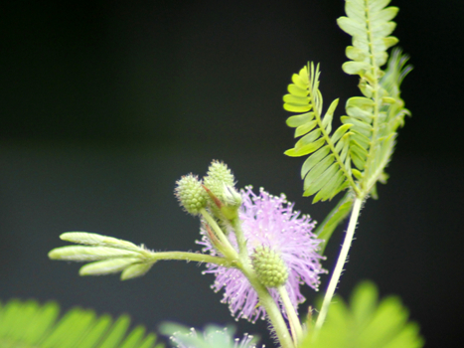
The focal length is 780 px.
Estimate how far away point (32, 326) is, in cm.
8.2
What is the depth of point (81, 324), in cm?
8.4
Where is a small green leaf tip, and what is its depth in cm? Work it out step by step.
Position in the image: (104, 255)
Endpoints: (51, 250), (154, 263)
Span in pixels = sqrt((154 - 51)^2 + (263 - 250)^2) = 104 px
Physical span: about 1.5 cm
Distance from the camera = focal length * physical span / span in pixels = 780 * 1.5 / 104 = 11.2 cm
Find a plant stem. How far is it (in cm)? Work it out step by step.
Position in the image: (340, 259)
Endpoints: (319, 326), (360, 197)
Span in pixels = sqrt((360 - 319)^2 + (326 - 197)^2) = 135 px
Physical span: about 2.2 cm
Distance from the camera = focal length * physical span / span in pixels = 780 * 2.2 / 135 = 12.7 cm
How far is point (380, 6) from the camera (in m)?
0.131
